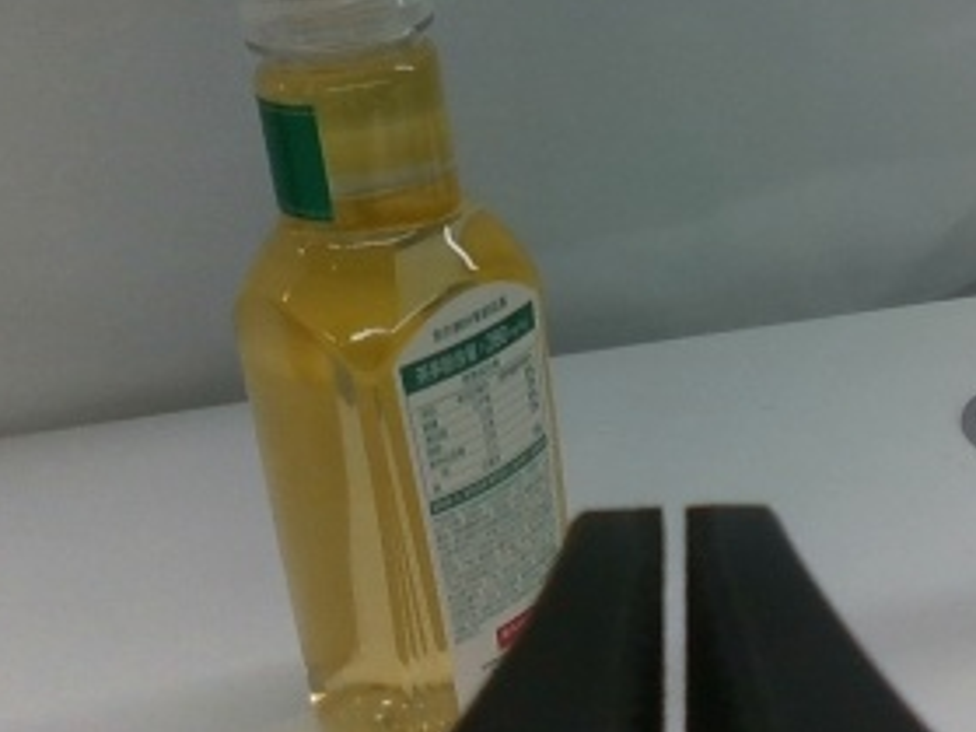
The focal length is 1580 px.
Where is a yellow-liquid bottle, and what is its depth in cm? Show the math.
Location: (393, 394)
Edges: (244, 369), (546, 335)
Size in pixels = √((546 - 244)² + (369 - 335)²) = 304 px
True size ≈ 6.8 cm
Depth = focal length · true size / size in pixels = 1580 · 6.8 / 304 = 35.3 cm
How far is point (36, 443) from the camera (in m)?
0.571
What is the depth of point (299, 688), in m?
0.428
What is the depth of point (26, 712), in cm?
42.8
